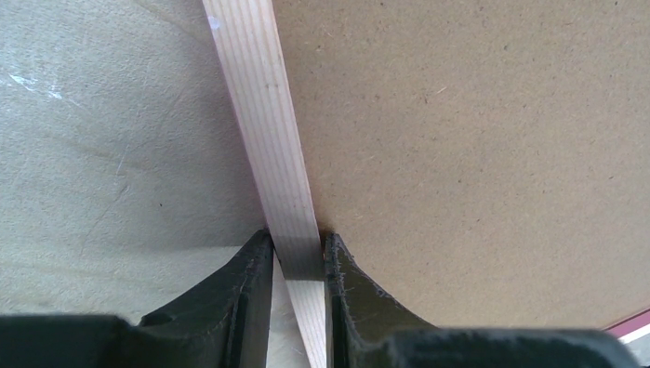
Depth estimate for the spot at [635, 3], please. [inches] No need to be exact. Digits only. 5
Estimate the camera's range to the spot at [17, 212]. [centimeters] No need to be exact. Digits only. 11
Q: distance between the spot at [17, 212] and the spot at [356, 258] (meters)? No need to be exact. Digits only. 0.12
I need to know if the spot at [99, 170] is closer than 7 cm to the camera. no
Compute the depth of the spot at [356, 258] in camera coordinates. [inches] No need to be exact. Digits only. 6
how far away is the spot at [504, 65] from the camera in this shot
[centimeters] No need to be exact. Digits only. 13
